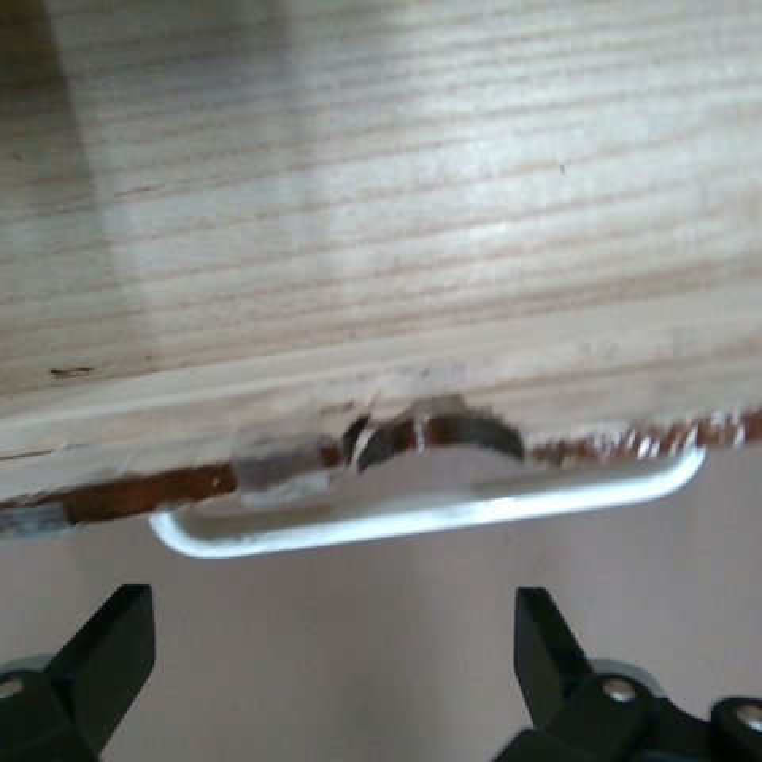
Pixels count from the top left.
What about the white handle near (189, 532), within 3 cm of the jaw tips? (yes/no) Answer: no
